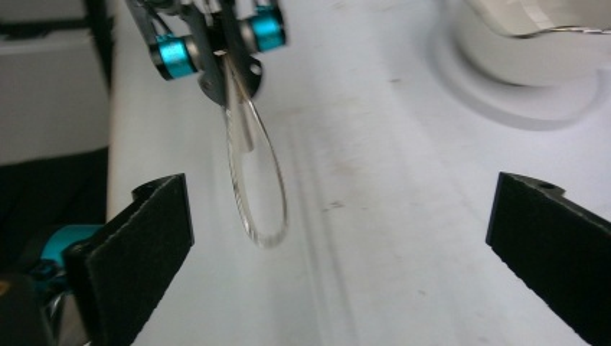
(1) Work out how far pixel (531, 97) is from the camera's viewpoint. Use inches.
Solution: 11.2 inches or so.
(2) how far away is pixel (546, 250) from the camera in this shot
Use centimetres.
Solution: Depth: 7.5 centimetres.
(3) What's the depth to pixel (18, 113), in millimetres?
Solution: It's roughly 1131 millimetres from the lens.
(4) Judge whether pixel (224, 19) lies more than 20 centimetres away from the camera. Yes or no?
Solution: No
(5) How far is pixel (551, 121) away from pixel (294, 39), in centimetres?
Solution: Estimated: 25.4 centimetres.
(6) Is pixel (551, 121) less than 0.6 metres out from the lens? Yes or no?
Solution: Yes
